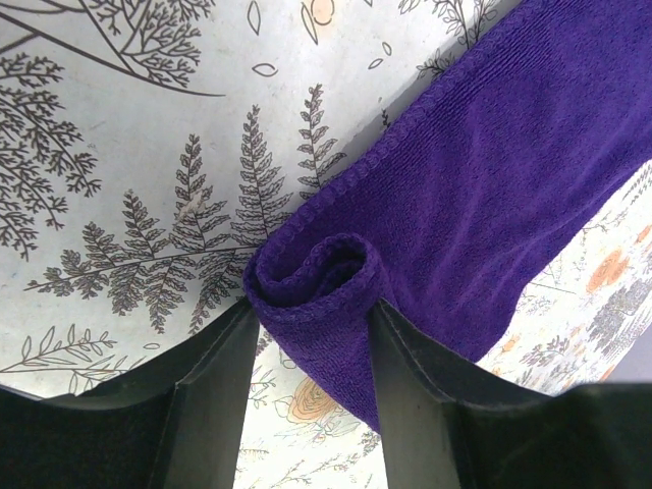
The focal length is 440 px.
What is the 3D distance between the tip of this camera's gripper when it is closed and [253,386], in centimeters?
4.9

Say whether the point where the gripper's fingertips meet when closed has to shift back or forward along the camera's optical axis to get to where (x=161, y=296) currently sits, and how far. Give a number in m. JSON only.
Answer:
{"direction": "back", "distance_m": 0.022}

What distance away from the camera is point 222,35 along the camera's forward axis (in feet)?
0.330

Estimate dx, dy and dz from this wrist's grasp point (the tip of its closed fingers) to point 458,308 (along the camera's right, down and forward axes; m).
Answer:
(0.070, 0.010, 0.066)

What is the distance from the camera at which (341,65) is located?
0.123 meters

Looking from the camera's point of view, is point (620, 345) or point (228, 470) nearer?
point (228, 470)

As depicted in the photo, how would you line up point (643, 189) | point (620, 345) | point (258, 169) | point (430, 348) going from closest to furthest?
point (430, 348), point (258, 169), point (643, 189), point (620, 345)

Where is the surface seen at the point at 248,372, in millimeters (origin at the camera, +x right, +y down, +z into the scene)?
(-23, 38, 129)

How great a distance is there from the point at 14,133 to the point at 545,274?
299 millimetres

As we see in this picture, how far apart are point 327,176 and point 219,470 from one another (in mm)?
88

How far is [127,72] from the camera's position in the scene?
93mm

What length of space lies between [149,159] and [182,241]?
0.026 m

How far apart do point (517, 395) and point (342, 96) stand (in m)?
0.093

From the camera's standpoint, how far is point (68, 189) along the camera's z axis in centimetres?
9.8

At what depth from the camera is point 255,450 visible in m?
0.198

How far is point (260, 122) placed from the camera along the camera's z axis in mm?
117

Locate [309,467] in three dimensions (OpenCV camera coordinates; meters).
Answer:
(-0.009, 0.122, 0.237)

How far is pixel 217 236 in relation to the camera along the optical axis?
5.03 inches

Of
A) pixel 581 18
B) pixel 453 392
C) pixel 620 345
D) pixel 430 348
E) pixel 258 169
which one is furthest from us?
pixel 620 345

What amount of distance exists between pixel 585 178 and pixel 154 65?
0.685 ft

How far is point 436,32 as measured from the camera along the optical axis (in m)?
0.137

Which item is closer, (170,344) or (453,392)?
(453,392)

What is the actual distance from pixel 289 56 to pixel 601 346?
560 mm

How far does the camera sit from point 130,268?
11.6 cm

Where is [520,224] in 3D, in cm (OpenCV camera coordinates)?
(9.1, -0.9, 20.6)

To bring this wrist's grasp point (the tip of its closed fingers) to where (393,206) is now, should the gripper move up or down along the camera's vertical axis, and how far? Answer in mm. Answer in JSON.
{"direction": "up", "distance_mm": 34}

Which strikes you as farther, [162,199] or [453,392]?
[162,199]
